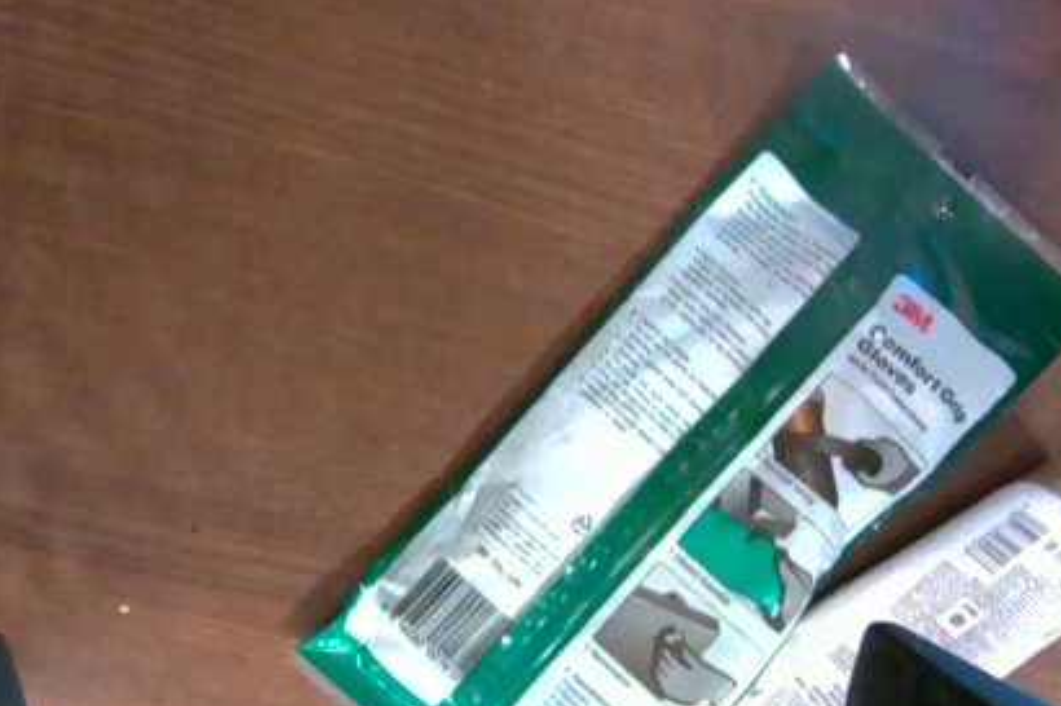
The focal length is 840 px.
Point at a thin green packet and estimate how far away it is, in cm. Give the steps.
Pixel: (850, 309)
Endpoints: (569, 355), (814, 581)
Apparent size = √((814 - 569)² + (581 - 355)²) = 333 px
Actual size ≈ 12.6 cm
Depth = focal length × actual size / apparent size = 840 × 12.6 / 333 = 31.8 cm
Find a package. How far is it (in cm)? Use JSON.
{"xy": [1023, 567], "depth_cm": 30.2}
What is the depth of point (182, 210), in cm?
32.0
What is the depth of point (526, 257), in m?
0.326
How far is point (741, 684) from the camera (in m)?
0.316
